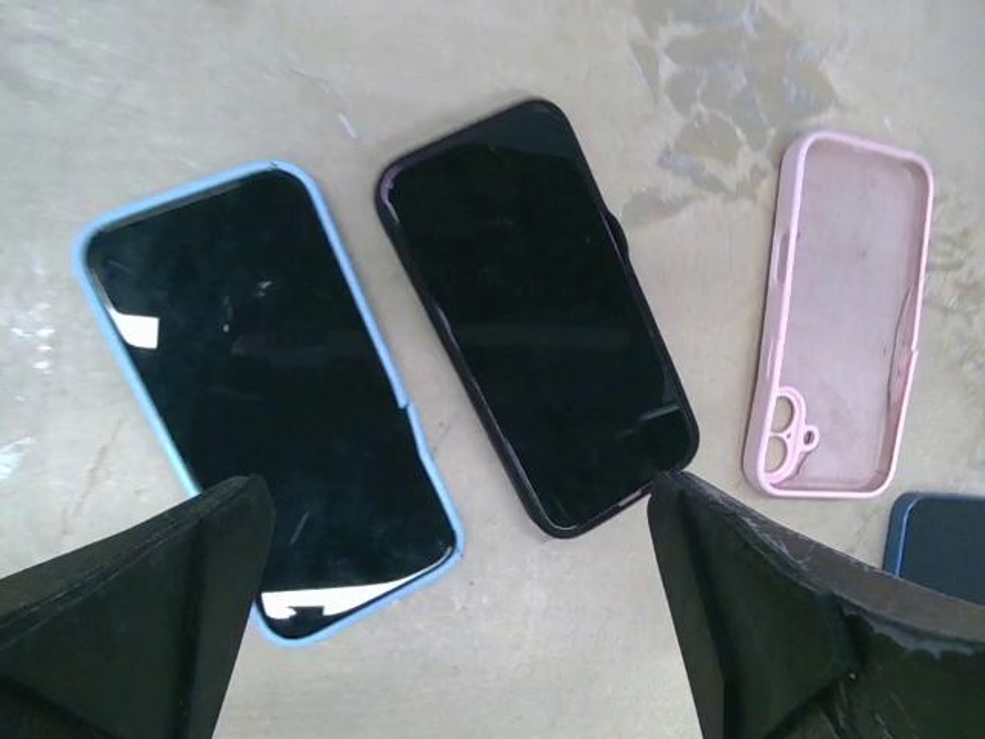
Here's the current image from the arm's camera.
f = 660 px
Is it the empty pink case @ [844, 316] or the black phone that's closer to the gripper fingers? the black phone
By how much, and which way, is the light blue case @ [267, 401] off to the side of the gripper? left by 2.6 inches
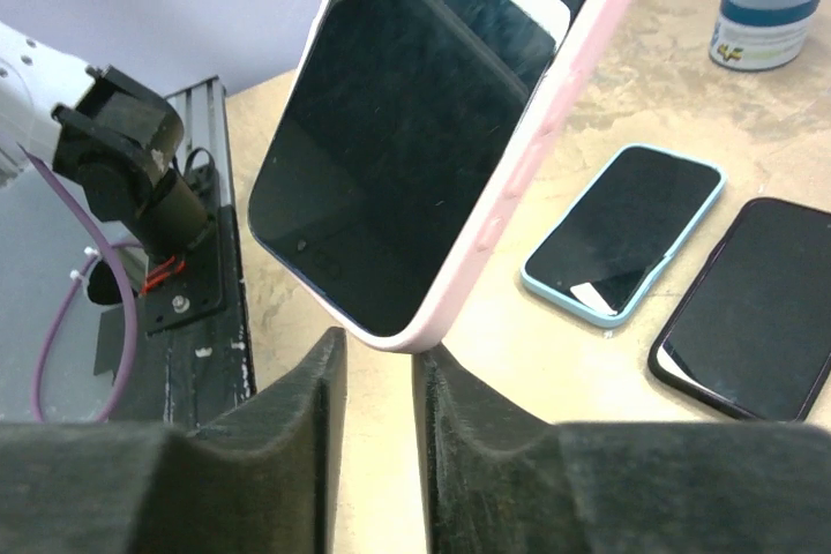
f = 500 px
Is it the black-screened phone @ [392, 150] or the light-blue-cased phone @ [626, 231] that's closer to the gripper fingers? the black-screened phone
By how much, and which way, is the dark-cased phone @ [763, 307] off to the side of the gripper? right by 8.4 inches
